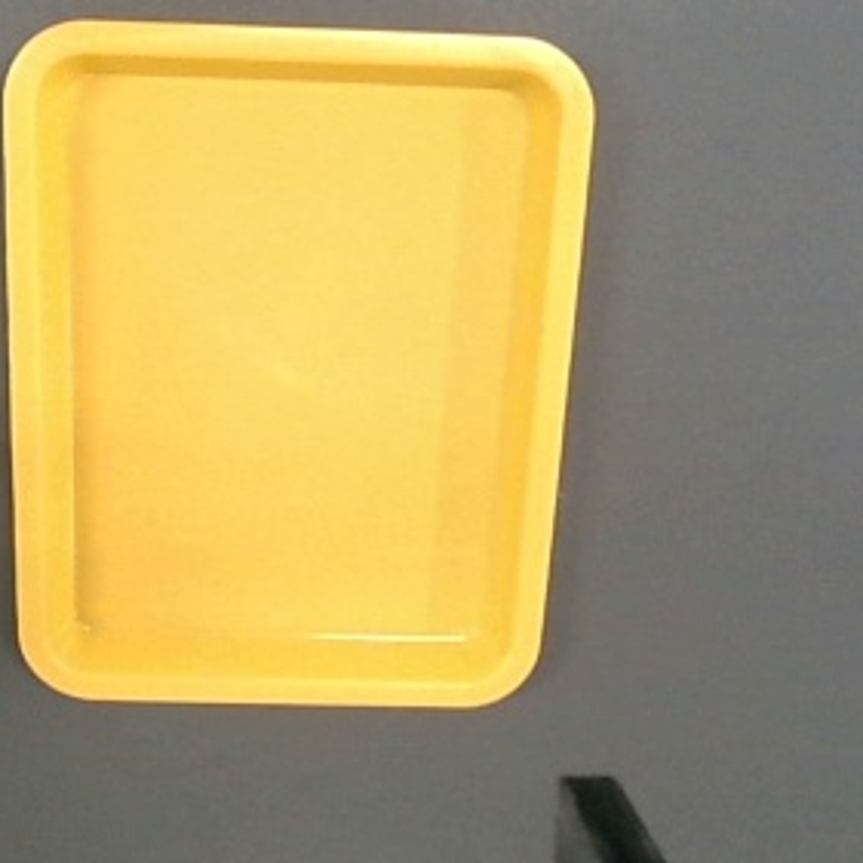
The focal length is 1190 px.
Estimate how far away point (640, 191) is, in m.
0.57
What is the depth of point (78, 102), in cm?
55.5
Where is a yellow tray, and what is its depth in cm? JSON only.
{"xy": [302, 360], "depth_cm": 59.1}
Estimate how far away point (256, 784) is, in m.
0.66
